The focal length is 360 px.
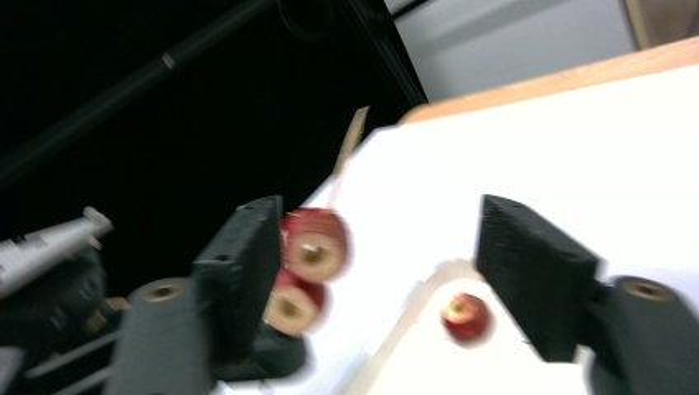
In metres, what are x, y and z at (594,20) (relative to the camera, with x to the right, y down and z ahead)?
(0.832, -0.601, 1.198)

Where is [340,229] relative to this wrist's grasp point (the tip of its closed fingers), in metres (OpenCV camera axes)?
(-0.012, 0.004, 0.030)

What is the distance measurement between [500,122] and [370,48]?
1.139 metres

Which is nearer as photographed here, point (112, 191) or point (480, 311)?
point (480, 311)

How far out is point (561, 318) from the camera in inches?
2.74

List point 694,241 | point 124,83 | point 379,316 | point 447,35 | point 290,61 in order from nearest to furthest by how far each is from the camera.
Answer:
point 694,241, point 379,316, point 124,83, point 290,61, point 447,35

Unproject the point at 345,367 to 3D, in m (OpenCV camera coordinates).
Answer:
(-0.002, 0.127, 0.267)

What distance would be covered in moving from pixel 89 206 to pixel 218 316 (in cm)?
128.9

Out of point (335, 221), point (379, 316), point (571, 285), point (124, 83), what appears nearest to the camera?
point (571, 285)

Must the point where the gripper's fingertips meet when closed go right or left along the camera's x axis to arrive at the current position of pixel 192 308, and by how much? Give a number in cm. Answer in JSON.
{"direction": "left", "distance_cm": 3.6}

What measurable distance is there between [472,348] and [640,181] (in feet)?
0.518

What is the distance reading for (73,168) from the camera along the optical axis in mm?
1062

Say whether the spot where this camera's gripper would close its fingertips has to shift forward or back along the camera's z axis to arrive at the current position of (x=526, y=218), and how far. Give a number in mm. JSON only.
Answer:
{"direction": "back", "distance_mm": 28}

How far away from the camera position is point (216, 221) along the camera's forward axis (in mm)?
1305

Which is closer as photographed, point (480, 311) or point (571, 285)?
point (571, 285)

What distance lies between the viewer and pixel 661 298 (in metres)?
0.063

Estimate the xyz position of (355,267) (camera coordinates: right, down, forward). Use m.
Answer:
(0.007, 0.070, 0.361)

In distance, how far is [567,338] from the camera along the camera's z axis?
7.0 centimetres

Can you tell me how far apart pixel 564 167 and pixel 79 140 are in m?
1.252

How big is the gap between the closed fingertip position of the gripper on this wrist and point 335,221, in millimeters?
33

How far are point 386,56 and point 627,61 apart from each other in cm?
117.3

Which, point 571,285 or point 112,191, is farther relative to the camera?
point 112,191

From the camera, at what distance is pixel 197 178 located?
124.9cm

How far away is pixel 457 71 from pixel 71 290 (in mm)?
1704

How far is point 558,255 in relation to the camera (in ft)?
0.228

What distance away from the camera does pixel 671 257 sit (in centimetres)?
18.8

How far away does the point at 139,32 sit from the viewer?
109.8 centimetres
